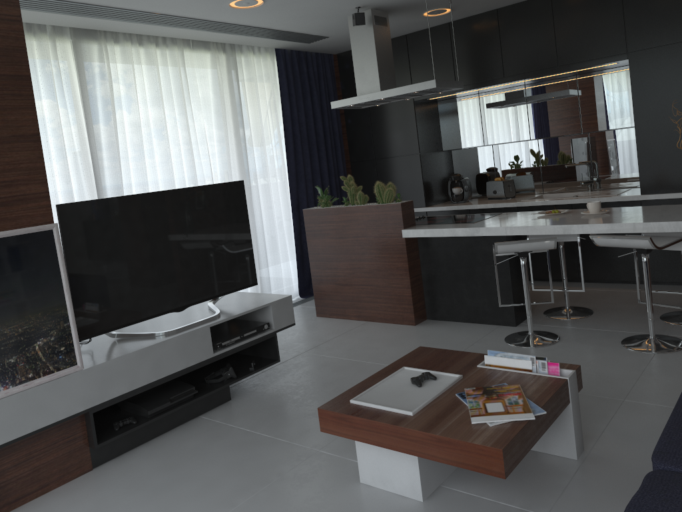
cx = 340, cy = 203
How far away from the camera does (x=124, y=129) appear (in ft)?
15.3

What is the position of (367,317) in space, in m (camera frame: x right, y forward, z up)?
(0.22, 4.86, -0.94)

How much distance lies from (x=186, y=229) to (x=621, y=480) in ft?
8.28

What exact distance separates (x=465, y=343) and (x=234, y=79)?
3218 mm

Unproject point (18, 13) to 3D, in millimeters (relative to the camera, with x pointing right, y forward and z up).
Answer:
(-1474, 2693, 871)

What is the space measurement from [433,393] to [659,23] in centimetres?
375

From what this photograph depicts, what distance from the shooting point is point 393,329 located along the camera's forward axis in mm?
4547

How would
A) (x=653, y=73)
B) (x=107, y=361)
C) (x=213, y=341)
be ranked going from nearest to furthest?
(x=107, y=361), (x=213, y=341), (x=653, y=73)

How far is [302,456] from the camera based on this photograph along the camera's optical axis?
2720 millimetres

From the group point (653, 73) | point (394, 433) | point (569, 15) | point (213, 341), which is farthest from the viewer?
point (569, 15)

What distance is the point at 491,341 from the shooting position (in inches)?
157

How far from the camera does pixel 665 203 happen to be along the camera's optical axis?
4735mm

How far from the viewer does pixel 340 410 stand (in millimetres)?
2349

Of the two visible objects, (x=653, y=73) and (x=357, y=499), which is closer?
(x=357, y=499)

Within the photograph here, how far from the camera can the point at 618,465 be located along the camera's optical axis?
7.64 ft

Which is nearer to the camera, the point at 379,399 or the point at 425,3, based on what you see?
the point at 379,399

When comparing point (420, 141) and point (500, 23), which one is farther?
point (420, 141)

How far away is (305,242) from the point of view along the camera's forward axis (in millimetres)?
6163

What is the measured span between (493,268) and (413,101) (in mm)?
2388

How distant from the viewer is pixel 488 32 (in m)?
5.48

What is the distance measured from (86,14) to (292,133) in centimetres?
244

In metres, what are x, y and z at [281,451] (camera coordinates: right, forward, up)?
(-0.28, 2.80, -1.18)

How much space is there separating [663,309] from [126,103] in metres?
4.36
